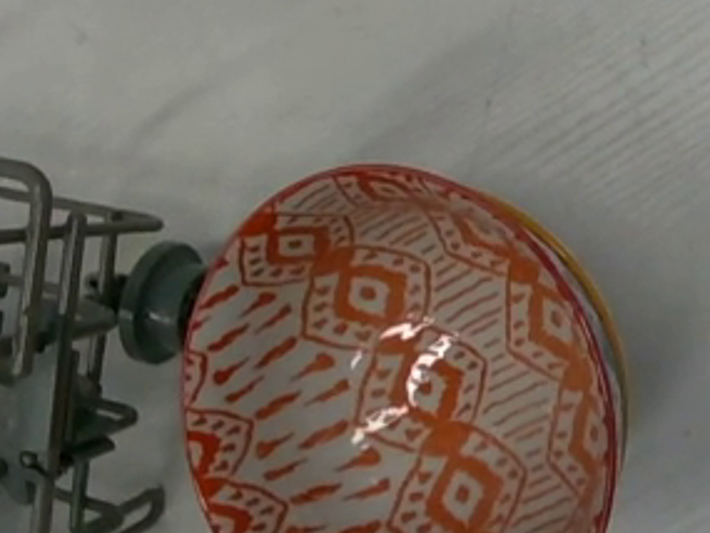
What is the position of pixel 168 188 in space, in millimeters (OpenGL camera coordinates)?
(-54, 24, -302)

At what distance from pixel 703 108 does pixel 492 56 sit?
0.06 metres

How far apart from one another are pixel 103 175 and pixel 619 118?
6.14 inches

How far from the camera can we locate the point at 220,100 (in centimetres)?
29.1

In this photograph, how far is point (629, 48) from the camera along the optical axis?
0.24m

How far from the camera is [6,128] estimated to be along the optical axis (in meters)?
0.32

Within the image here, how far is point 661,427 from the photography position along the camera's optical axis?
0.855 ft

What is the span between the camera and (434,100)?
26.6 centimetres

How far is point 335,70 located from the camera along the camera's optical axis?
0.28 m

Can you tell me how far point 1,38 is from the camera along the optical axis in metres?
0.32

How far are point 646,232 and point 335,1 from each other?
0.11 meters

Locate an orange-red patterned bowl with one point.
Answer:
(404, 419)

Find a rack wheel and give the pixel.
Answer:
(160,305)

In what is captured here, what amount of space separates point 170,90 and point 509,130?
0.10 m

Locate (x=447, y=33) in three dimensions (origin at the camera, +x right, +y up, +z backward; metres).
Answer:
(0.025, 0.063, -0.262)

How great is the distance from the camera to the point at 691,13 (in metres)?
0.24
